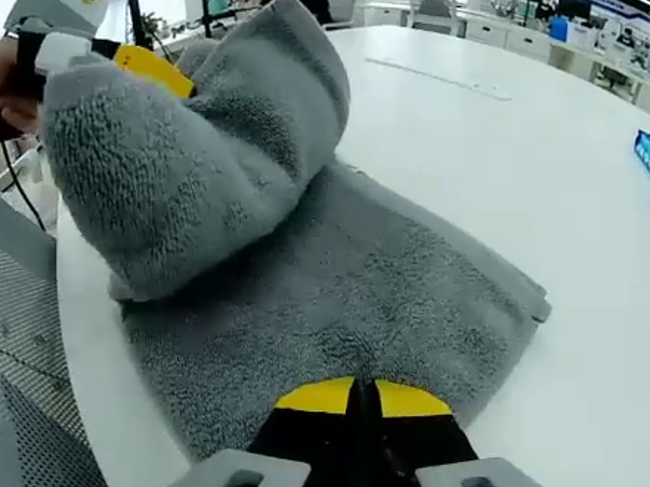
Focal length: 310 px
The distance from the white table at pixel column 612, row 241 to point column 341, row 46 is 72.9 centimeters.
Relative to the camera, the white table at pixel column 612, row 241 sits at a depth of 16.8 centimeters.
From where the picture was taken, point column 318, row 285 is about 14.7 centimeters away.
